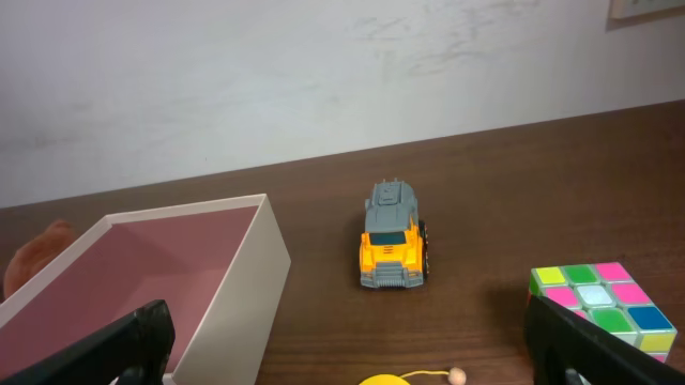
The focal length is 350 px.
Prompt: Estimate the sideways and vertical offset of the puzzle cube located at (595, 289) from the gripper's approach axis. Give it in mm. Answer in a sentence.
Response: To line the gripper up with the puzzle cube located at (595, 289) in its own frame, it should move 164mm right and 78mm down.

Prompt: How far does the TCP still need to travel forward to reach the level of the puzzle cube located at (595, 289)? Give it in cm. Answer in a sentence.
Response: The forward offset of the puzzle cube located at (595, 289) from the gripper's fingertips along the gripper's pointing direction is 10.4cm.

